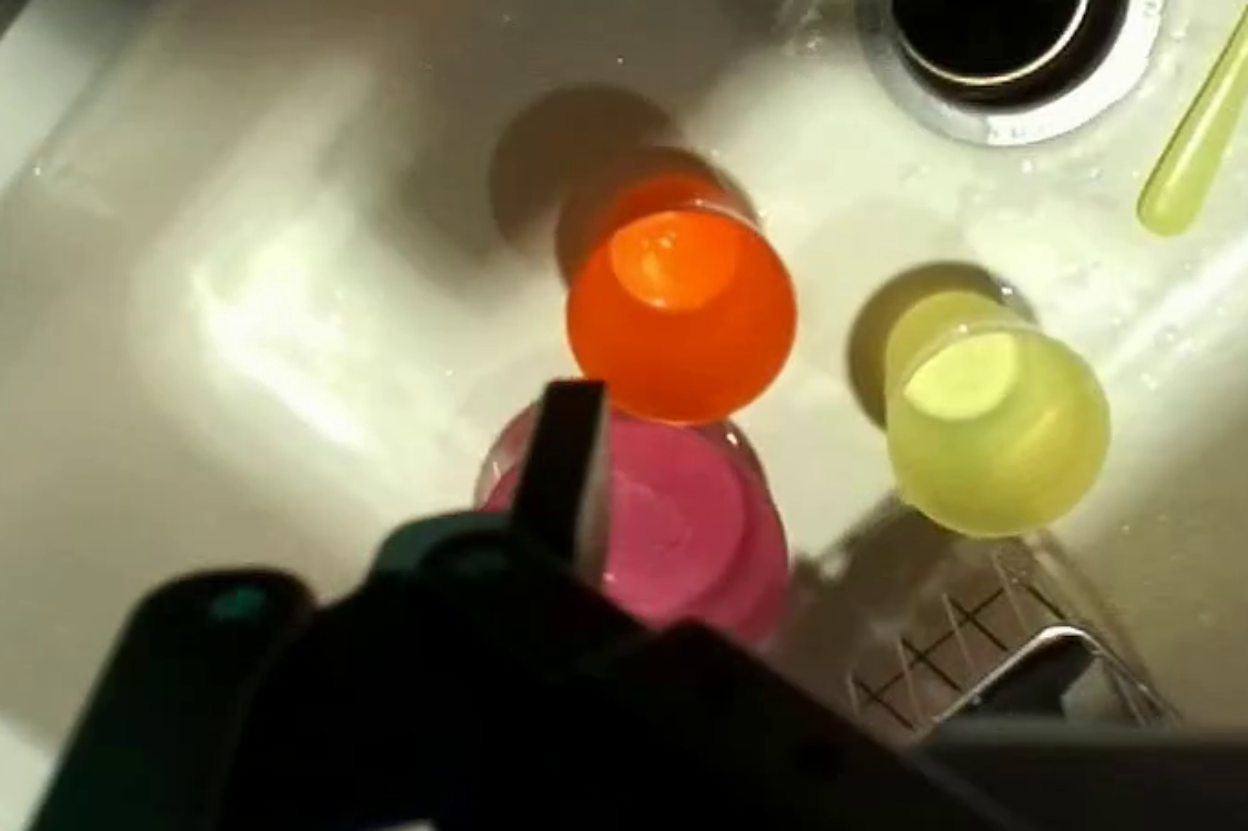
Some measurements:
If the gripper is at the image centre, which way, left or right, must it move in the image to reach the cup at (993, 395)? right
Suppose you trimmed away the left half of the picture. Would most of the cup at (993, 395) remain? yes
